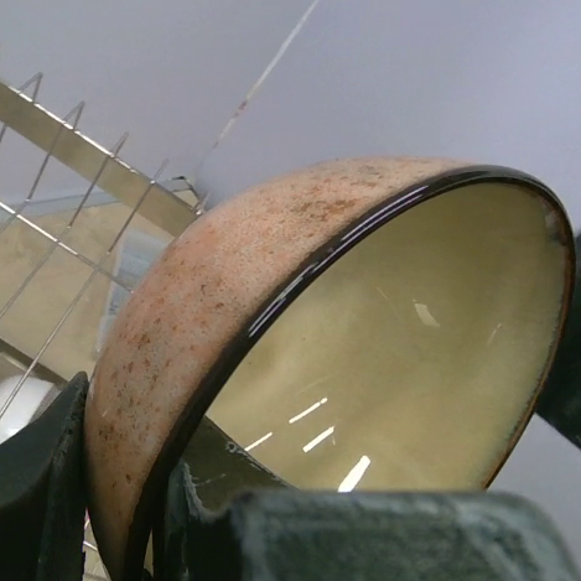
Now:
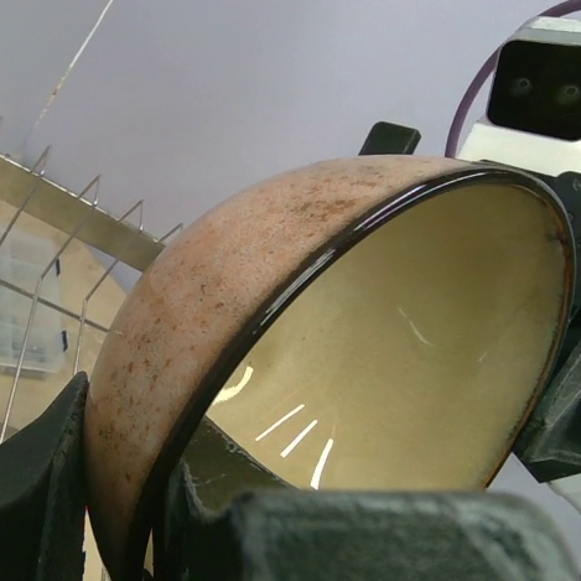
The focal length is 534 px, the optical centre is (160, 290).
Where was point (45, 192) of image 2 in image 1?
[162, 199]
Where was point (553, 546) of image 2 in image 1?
on the gripper
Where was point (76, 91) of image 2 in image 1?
[251, 118]
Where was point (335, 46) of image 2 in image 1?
[534, 69]
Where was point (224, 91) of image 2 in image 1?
[400, 118]
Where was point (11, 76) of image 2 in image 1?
[189, 103]
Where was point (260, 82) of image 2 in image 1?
[441, 109]
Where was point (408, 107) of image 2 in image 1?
out of view
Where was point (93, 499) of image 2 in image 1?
on the gripper
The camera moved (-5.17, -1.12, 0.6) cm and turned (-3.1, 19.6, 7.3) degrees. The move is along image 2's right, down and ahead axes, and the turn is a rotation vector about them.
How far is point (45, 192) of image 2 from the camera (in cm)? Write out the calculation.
Match in image 1: (162, 199)
Lens distortion: small
Without the rotation = (162, 199) rotated by (3.1, -19.6, -7.3) degrees = (-43, 175)
Parallax in x = -43 - 45 = -88 px
Pixels from centre = -43 - 160 = -203 px
Depth = (focal length · move right - pixels from centre · move ahead) / parallax = (534 · (-5.17) - (-203) · 0.6) / (-88) = (-2760.78 - (-121.8)) / (-88) = -2638.98 / (-88) = 30.0 cm
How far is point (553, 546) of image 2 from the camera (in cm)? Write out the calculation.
Match in image 1: it moves with the camera, so can't triangulate
Depth ≈ 3.1 cm
